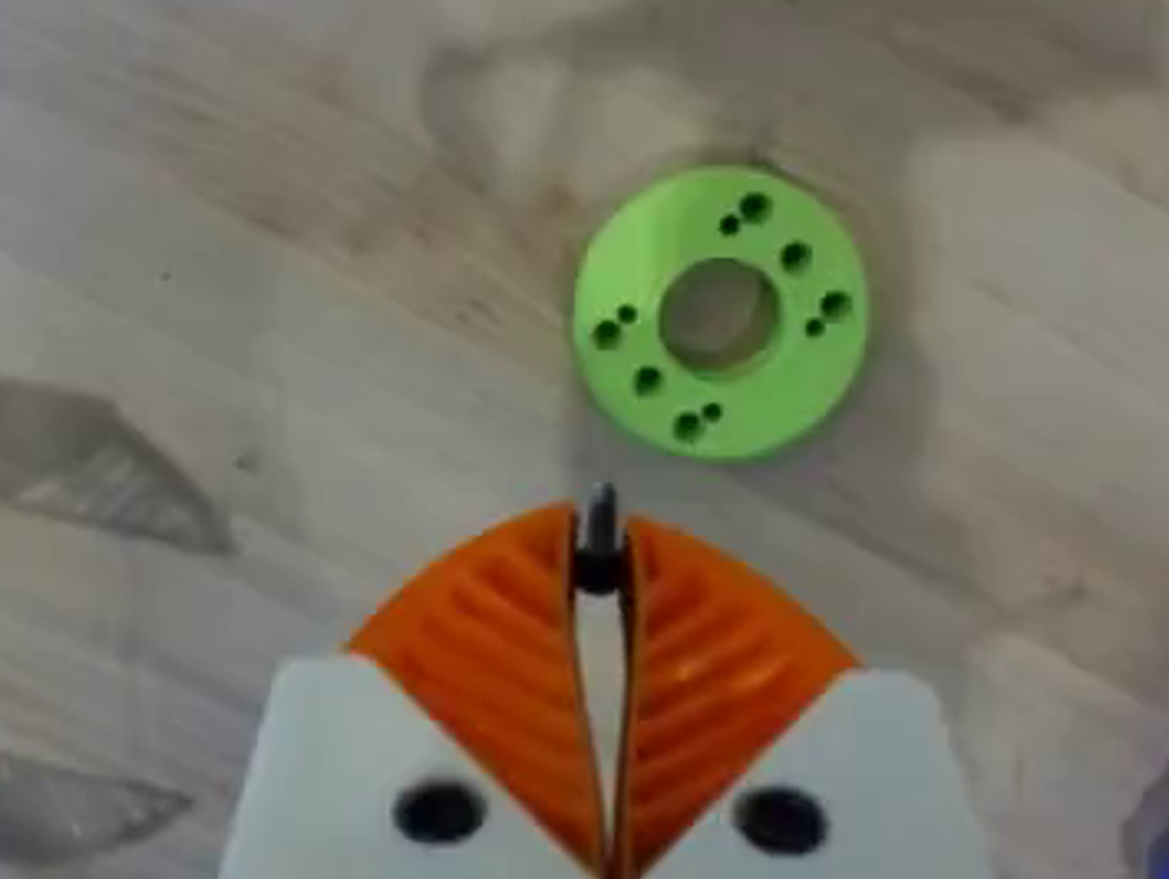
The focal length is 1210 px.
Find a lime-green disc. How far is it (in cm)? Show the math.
Position in the image: (728, 213)
Edges: (719, 166), (719, 457)
Size in pixels = 457 - 166 = 291 px
Actual size ≈ 8.7 cm
Distance from the camera = focal length × actual size / size in pixels = 1210 × 8.7 / 291 = 36.2 cm
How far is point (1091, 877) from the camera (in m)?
0.443
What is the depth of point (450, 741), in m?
0.149
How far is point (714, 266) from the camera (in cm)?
37.1
